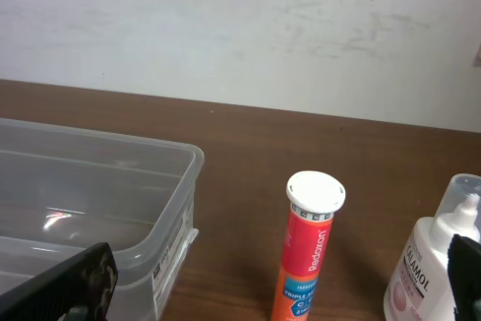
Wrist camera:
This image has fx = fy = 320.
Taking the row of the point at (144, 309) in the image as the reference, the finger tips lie above it.
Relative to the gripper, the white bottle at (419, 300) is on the right.
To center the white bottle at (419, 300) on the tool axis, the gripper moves 10 cm to the right and 12 cm down.
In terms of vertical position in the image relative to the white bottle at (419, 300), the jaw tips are further up.
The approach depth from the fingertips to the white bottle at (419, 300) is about 8 cm.
